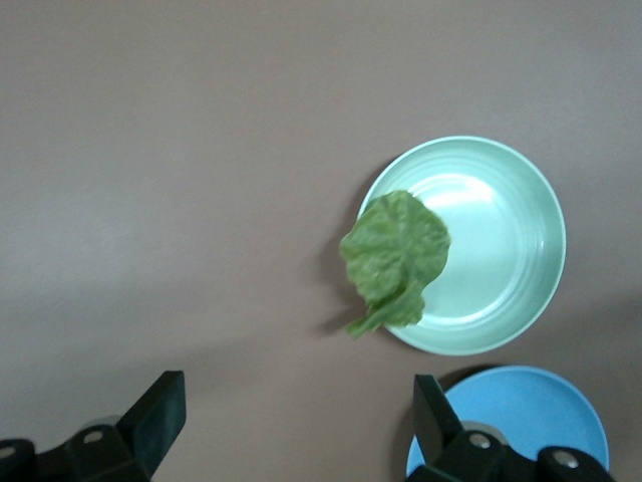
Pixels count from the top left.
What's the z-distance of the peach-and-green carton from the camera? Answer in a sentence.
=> The camera can't see the peach-and-green carton from here.
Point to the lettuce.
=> (394,257)
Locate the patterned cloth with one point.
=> I can't tell, because I don't see any patterned cloth.
